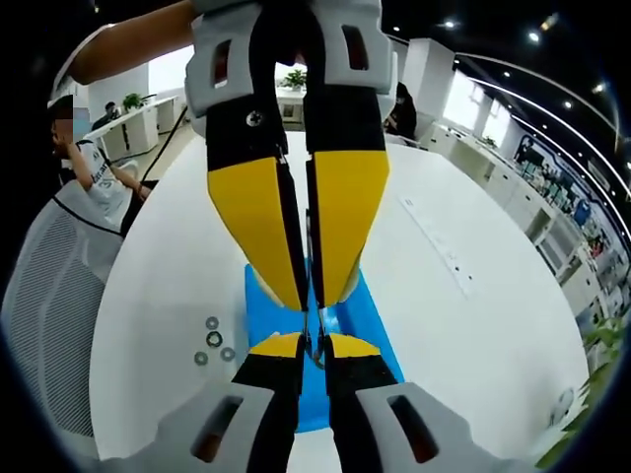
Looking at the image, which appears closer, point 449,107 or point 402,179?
point 402,179

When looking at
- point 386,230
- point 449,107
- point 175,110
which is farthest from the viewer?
point 449,107

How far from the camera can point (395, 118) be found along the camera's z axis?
181.4 cm

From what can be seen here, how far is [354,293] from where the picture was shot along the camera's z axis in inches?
8.85

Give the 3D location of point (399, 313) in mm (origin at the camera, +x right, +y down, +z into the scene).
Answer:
(108, 96, 248)

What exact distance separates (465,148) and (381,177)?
3097mm

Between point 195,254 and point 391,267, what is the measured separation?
294mm

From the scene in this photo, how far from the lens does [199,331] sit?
0.193 meters

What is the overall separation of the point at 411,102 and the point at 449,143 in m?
1.143

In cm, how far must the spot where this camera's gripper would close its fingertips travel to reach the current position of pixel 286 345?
4.2

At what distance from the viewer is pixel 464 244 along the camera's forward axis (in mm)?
376

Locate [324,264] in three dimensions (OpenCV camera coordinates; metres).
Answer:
(0.002, 0.007, 0.062)

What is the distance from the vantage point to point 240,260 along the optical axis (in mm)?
274

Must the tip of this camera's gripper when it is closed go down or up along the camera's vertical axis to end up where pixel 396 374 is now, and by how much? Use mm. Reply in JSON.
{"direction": "down", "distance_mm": 54}

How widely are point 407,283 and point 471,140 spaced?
11.212 ft

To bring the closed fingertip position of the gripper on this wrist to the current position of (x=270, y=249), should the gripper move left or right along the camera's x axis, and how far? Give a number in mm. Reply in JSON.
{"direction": "left", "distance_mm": 18}

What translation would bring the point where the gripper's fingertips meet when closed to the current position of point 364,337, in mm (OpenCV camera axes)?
(45, 39, 73)

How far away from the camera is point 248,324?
0.536 feet

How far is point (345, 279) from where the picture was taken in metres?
0.063

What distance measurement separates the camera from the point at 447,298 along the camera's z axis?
27.3 cm

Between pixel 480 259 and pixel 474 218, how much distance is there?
19.2 centimetres

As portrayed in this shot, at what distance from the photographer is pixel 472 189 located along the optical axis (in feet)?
2.143

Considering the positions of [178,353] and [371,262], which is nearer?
[178,353]

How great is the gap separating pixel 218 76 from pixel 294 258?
71 mm

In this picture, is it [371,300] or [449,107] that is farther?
[449,107]

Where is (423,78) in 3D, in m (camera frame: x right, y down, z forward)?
(2.002, -3.087, 2.665)

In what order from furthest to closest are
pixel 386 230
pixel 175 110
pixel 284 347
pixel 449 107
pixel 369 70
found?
pixel 449 107 > pixel 175 110 > pixel 386 230 > pixel 284 347 > pixel 369 70
